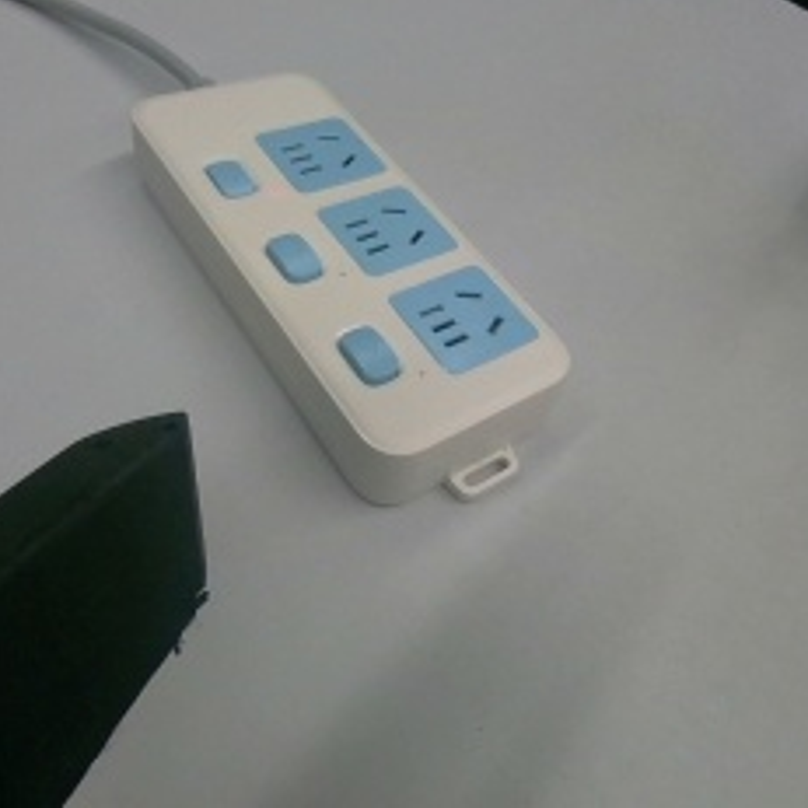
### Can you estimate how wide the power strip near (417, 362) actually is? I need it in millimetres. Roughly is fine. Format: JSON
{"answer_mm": 73}

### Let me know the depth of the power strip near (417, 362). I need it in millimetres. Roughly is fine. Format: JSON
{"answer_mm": 213}

